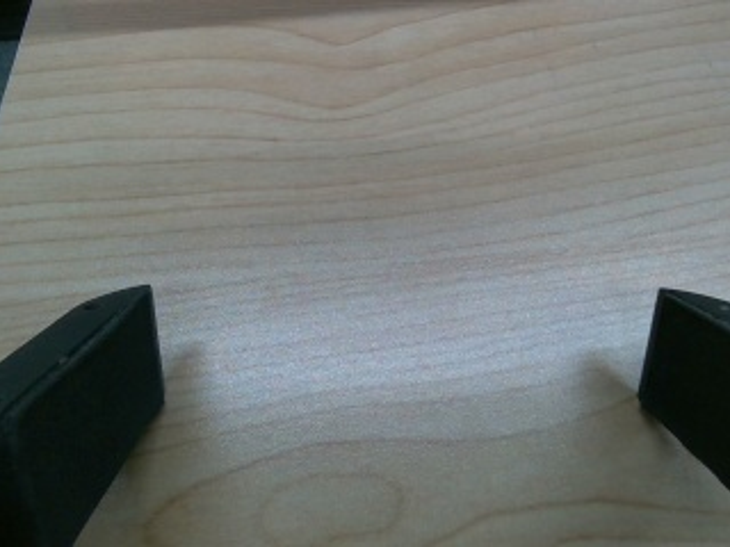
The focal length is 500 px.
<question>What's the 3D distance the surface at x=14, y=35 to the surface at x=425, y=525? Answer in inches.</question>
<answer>Around 51.0in</answer>
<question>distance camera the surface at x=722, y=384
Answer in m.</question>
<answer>Around 0.071m</answer>
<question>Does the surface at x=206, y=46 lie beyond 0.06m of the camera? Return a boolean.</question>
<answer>True</answer>
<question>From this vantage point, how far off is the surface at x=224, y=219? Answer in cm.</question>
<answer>Around 11.5cm</answer>
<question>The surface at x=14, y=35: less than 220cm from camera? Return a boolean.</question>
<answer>True</answer>
